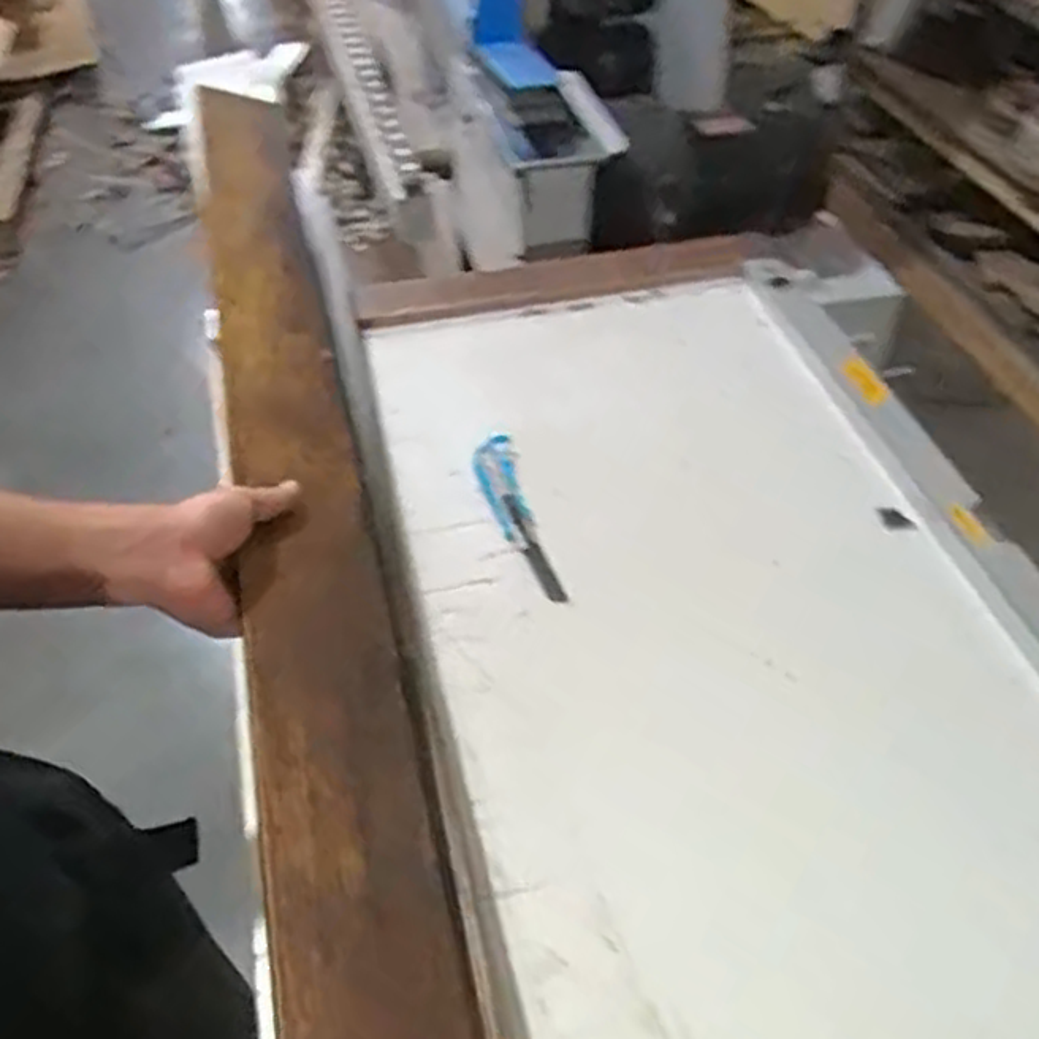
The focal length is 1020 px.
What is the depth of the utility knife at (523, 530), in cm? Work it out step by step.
Edge pixels: (491, 434), (552, 601)
Actual size parallel to the image plane ~ 16.8 cm
Size in the image = sqrt((552 - 491)**2 + (601 - 434)**2) = 178 px
Distance = focal length * actual size / size in the image = 1020 * 16.8 / 178 = 96.3 cm
